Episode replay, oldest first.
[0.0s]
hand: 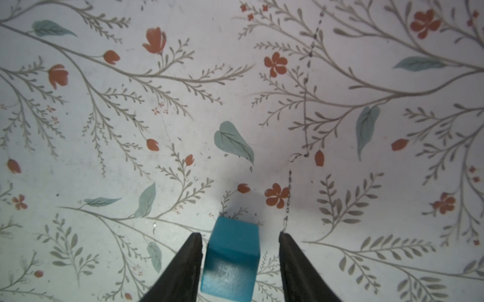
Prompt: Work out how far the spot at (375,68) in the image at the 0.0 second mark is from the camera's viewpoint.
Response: 10.5 centimetres

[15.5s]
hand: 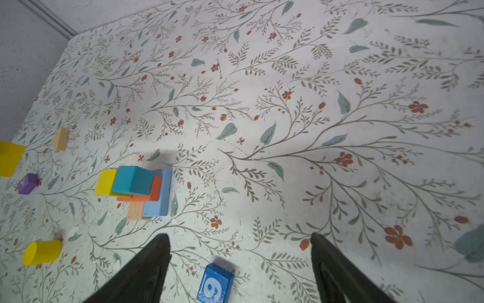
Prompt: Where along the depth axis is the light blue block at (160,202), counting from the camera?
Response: 22.6 centimetres

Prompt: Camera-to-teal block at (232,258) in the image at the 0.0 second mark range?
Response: 9.0 centimetres

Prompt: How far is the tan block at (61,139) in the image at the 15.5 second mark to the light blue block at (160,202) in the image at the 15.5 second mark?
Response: 33.1 centimetres

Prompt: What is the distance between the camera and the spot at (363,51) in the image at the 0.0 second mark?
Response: 10.5 centimetres

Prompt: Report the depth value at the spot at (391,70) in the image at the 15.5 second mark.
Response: 19.9 centimetres

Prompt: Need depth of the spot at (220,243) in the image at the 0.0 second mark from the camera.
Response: 9.4 centimetres

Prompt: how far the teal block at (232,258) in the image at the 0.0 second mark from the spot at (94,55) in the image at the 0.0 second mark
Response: 15.2 centimetres

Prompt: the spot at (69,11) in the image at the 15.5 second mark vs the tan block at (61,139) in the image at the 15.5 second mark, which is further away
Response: The spot at (69,11) in the image at the 15.5 second mark

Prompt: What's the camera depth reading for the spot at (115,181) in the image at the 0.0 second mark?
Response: 12.3 centimetres

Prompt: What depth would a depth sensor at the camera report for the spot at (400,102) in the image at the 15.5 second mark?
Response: 18.5 centimetres

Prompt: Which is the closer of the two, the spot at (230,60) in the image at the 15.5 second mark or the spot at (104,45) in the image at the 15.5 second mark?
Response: The spot at (230,60) in the image at the 15.5 second mark

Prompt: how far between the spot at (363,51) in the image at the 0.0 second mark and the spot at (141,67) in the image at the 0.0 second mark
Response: 14.4 centimetres

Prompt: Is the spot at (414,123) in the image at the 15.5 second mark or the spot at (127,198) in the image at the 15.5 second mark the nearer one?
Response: The spot at (414,123) in the image at the 15.5 second mark

